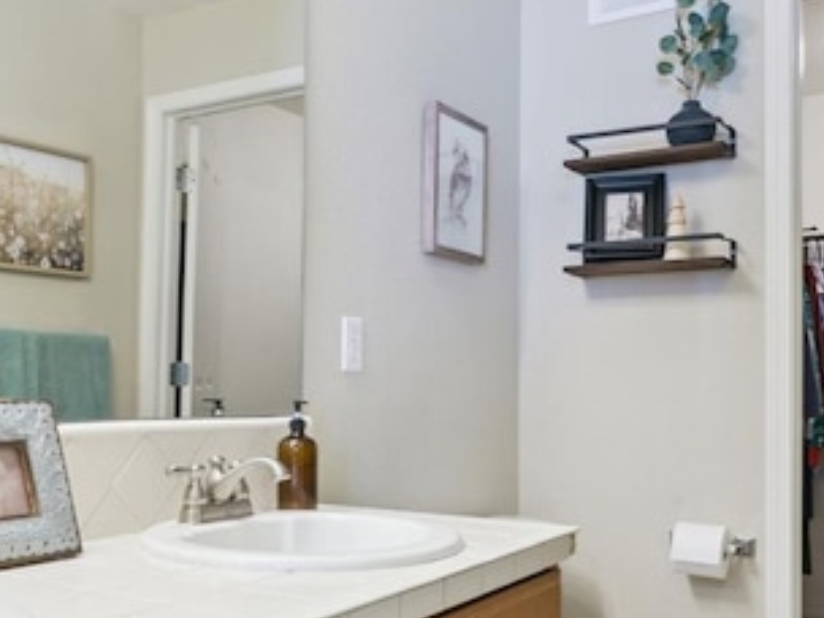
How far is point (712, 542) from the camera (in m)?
2.400
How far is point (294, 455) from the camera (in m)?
1.826
